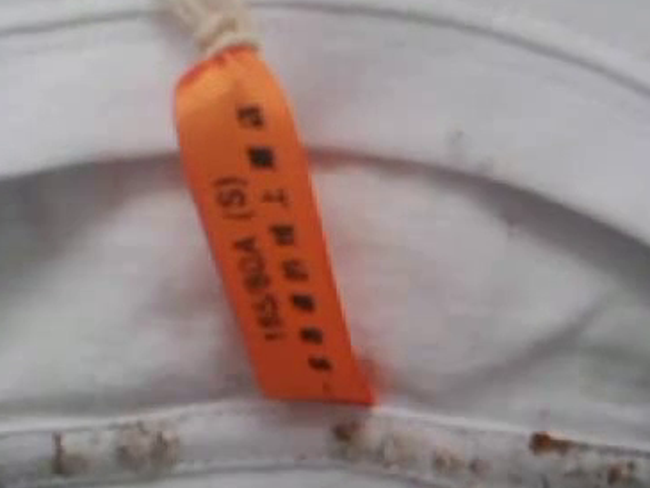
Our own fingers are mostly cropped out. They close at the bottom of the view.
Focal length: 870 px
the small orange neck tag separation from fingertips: 4.8 cm
